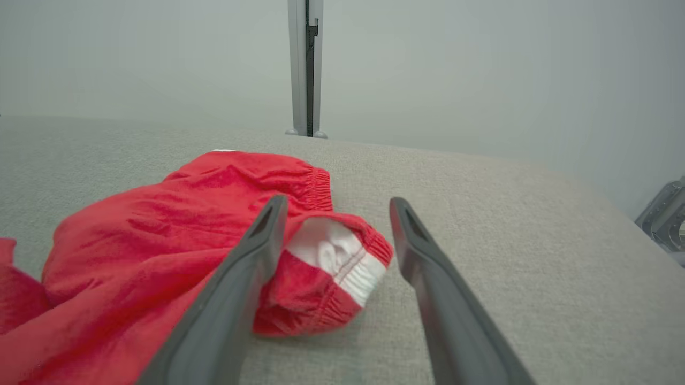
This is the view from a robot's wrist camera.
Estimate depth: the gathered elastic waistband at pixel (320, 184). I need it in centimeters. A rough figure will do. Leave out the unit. 23
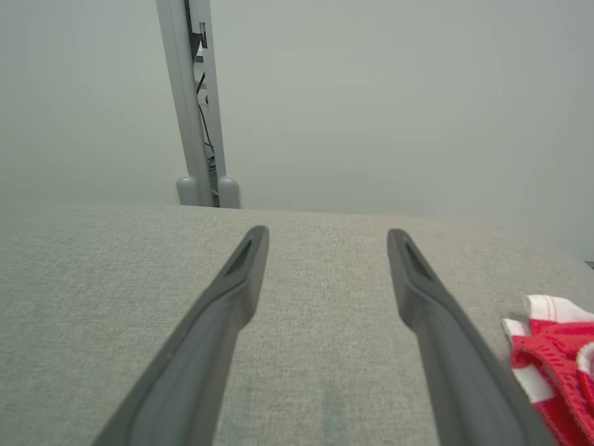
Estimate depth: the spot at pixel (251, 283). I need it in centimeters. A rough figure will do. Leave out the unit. 9
